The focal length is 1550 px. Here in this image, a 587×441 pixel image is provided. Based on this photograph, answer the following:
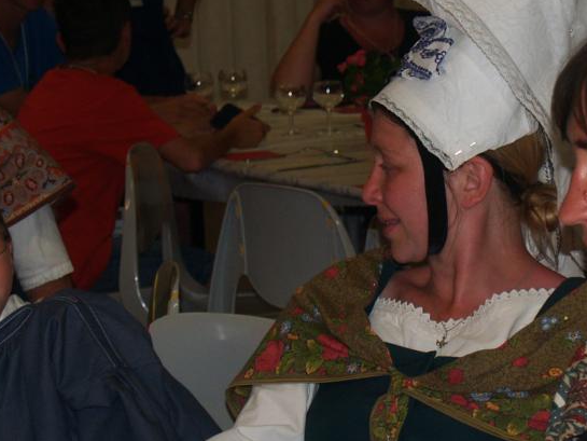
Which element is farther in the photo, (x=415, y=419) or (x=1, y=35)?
(x=1, y=35)

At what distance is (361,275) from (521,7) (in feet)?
1.87

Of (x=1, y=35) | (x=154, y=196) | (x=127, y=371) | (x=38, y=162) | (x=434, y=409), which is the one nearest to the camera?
(x=434, y=409)

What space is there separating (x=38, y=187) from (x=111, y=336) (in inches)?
29.6

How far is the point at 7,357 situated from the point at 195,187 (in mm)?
2661

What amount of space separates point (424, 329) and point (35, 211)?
53.3 inches

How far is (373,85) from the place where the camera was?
5647 millimetres

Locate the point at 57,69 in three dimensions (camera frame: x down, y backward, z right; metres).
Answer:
(-0.50, -5.22, -0.78)

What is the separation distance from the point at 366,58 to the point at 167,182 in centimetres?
125

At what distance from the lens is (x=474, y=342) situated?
2.48 m

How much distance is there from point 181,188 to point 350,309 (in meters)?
3.04

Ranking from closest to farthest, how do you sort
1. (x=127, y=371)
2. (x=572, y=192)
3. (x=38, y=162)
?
(x=572, y=192)
(x=127, y=371)
(x=38, y=162)

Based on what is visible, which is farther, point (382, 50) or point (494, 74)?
point (382, 50)

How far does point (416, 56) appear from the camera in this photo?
257 centimetres

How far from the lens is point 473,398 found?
7.87 ft

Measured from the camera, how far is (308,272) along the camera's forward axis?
14.0ft

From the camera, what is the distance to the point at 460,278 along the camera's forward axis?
8.40ft

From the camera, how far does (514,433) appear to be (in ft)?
7.71

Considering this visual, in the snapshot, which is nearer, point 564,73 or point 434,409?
point 564,73

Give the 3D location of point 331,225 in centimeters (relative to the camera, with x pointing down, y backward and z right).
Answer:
(1, -410, 10)

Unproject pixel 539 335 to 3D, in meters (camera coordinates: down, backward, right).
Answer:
(0.18, -2.42, 0.39)

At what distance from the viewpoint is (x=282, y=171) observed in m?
5.00

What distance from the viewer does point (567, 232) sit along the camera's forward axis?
258 cm
